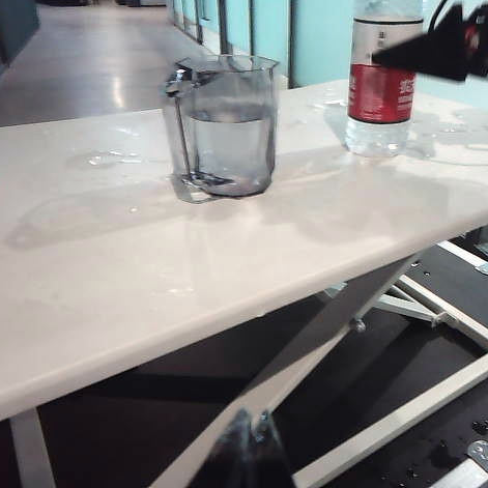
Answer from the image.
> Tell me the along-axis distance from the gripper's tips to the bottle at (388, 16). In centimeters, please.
39.5 cm.
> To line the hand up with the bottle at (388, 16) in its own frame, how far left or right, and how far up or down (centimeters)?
Right 8.4 cm / up 5.1 cm.
